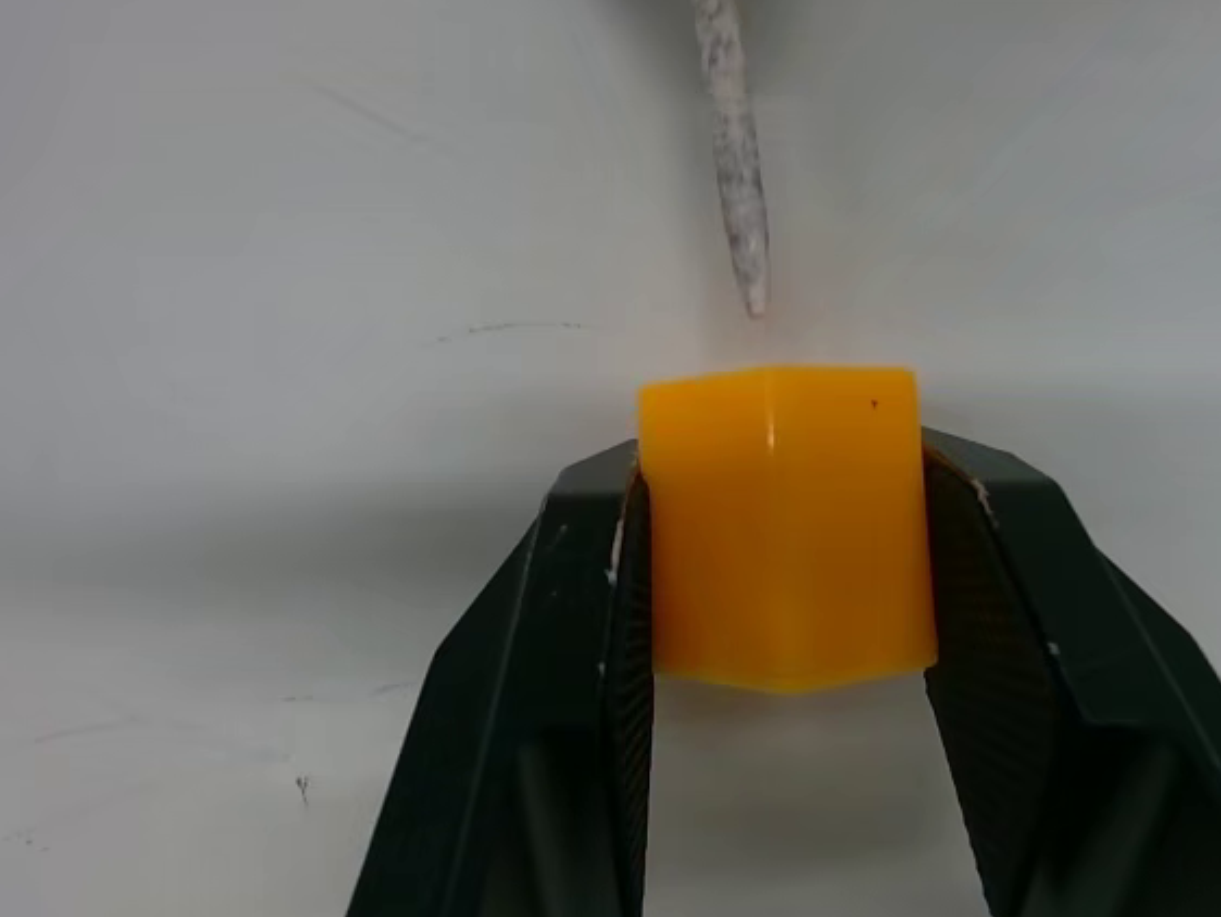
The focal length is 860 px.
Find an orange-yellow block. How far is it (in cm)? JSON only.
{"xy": [778, 470], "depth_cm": 7.8}
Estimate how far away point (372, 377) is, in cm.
10.0
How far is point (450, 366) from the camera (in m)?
0.102
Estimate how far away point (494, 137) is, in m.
0.106
